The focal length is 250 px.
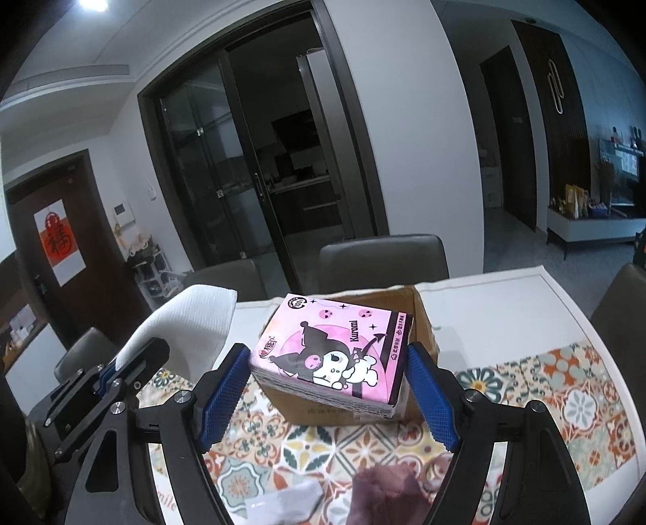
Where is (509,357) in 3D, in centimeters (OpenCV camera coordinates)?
(32.7, 14.1, 34.1)

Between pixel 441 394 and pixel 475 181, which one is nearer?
pixel 441 394

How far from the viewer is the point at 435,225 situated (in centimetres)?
131.2

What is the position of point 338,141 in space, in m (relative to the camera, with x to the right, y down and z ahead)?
(0.074, -0.832, 1.349)

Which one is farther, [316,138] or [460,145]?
[316,138]

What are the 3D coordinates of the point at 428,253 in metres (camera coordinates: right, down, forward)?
(0.269, -0.066, 0.615)

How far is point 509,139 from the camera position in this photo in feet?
6.749

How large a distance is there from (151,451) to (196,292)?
0.474 meters

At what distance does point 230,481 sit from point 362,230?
4.994ft

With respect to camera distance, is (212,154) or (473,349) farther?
(212,154)

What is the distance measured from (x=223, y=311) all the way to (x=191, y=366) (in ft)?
0.164

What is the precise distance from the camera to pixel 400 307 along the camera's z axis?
381 mm

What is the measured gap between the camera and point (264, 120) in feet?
9.800

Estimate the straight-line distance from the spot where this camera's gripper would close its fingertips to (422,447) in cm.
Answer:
27.9

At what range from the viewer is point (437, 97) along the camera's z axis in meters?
0.936

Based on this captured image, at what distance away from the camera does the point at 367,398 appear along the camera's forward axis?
8.9 centimetres

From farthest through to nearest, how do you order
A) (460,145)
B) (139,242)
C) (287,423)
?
1. (139,242)
2. (460,145)
3. (287,423)

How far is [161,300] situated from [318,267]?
1.816 metres

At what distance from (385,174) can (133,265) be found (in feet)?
6.849

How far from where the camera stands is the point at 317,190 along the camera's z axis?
10.647 feet

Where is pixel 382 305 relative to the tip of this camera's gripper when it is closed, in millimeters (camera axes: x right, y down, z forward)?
(87, 6, 256)

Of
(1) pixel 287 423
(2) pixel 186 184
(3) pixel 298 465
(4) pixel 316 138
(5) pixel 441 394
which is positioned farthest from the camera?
(4) pixel 316 138

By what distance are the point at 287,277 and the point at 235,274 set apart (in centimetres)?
102.8

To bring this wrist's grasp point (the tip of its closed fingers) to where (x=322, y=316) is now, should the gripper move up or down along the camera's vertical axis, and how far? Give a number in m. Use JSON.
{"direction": "up", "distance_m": 0.019}

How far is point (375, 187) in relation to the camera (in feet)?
4.211

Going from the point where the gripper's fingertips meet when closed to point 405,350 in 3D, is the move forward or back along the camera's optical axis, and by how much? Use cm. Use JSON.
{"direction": "back", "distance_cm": 2.8}

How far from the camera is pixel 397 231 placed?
4.534 feet
